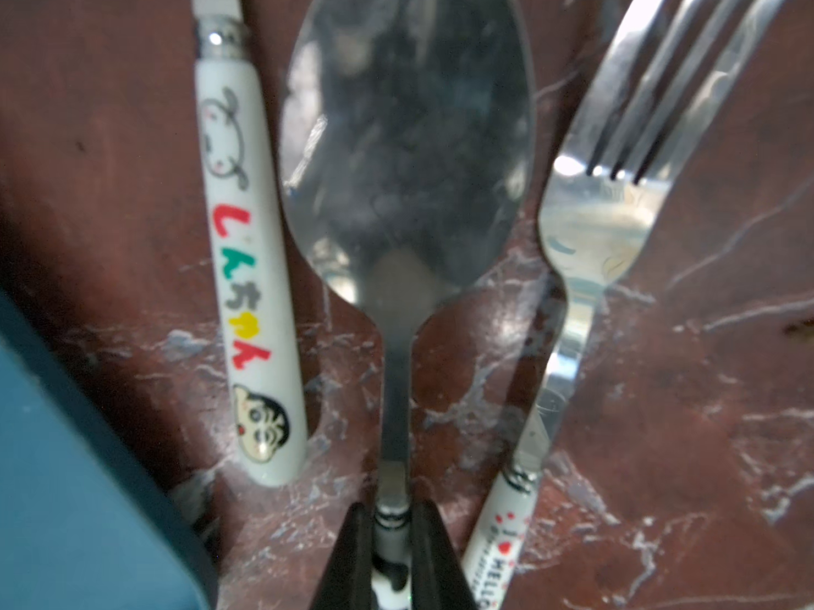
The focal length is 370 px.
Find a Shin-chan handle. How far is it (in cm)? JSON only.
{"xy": [251, 269], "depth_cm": 6.9}
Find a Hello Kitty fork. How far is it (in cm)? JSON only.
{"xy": [593, 239], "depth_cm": 7.5}
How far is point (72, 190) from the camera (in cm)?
7.5
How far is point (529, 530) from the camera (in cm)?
10.5
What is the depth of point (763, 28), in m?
0.064
